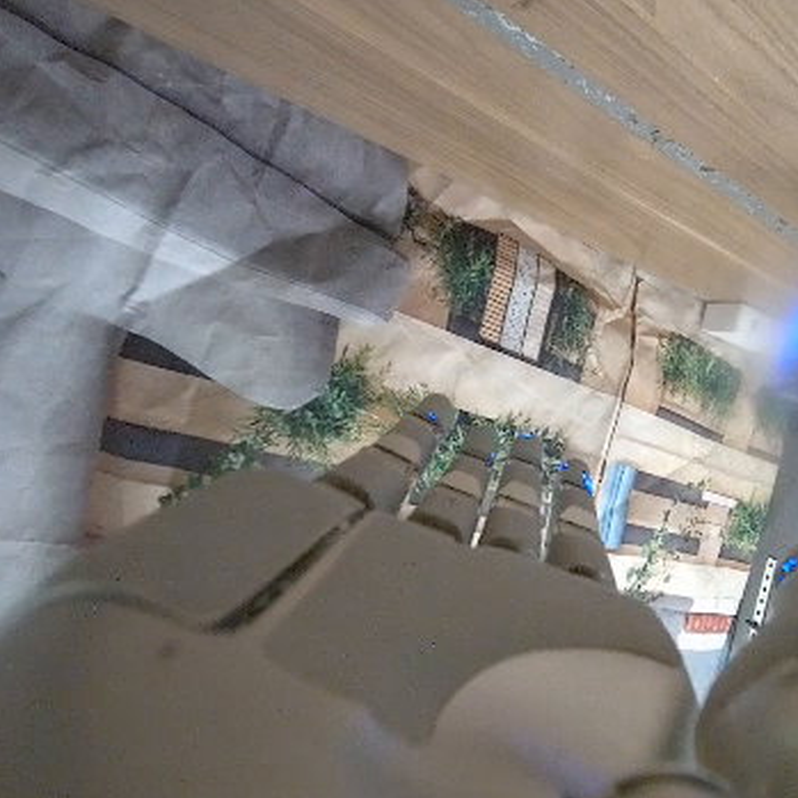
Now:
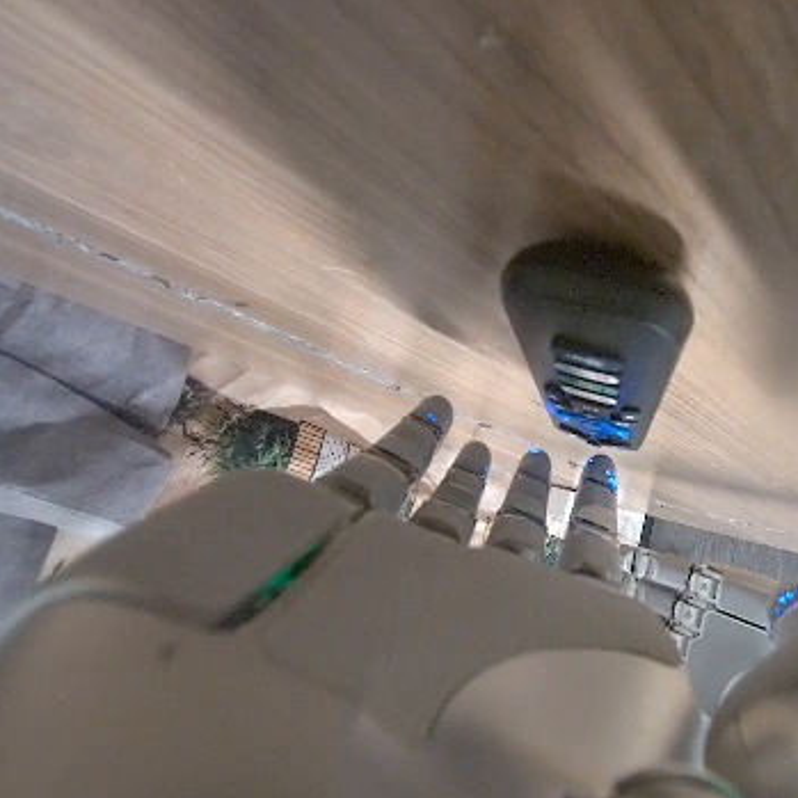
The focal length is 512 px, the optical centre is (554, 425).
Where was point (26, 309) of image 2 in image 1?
[286, 126]
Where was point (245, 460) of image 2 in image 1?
[461, 265]
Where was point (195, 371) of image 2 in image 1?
[413, 181]
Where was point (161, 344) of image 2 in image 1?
[384, 155]
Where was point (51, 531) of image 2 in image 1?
[335, 320]
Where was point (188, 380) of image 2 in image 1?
[410, 190]
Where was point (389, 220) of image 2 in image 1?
out of view
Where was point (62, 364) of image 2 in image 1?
[317, 178]
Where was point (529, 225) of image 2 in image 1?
out of view
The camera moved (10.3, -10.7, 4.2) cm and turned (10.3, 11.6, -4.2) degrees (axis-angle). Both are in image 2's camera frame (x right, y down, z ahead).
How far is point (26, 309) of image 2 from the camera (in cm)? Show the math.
In image 1: (286, 126)
Lens distortion: small, but non-square pixels can throw off triangulation
Estimated depth ≈ 41.8 cm
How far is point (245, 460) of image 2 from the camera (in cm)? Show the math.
In image 1: (461, 265)
Lens distortion: small, but non-square pixels can throw off triangulation
Estimated depth ≈ 51.9 cm
